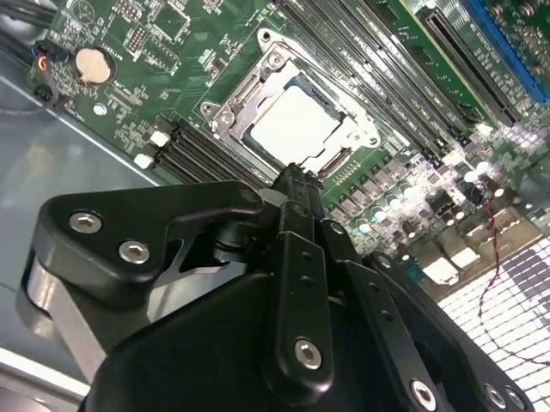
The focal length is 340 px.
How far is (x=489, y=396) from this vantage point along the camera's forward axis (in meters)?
0.07

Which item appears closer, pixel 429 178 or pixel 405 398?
pixel 405 398

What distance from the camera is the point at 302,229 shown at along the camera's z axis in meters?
0.11

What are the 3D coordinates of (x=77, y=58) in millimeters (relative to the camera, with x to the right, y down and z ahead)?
(-114, -85, 196)

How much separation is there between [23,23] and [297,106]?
0.570 feet

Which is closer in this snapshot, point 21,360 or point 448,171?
point 21,360

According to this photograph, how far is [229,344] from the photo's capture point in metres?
0.07

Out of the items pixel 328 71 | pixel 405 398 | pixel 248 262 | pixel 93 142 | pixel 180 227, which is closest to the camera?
pixel 405 398

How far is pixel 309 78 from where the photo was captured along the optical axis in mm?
199

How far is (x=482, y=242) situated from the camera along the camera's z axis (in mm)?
246

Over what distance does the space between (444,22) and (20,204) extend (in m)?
0.23

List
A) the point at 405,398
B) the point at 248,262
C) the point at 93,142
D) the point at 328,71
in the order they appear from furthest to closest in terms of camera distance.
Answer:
the point at 93,142
the point at 328,71
the point at 248,262
the point at 405,398

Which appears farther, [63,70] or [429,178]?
[429,178]

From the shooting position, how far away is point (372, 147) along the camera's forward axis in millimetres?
225

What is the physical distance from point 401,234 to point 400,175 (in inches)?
2.08

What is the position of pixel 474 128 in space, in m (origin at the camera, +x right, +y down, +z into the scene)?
(0.124, -0.047, 0.208)

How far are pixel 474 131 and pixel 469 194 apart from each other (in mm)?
50

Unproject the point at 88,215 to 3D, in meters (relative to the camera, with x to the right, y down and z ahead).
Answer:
(-0.039, 0.002, 0.072)

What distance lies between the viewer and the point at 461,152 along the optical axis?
21.1cm

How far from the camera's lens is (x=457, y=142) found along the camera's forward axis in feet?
0.69

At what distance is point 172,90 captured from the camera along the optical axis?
0.21 meters

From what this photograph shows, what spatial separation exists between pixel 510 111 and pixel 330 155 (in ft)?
0.36

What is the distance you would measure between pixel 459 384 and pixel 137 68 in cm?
21.6
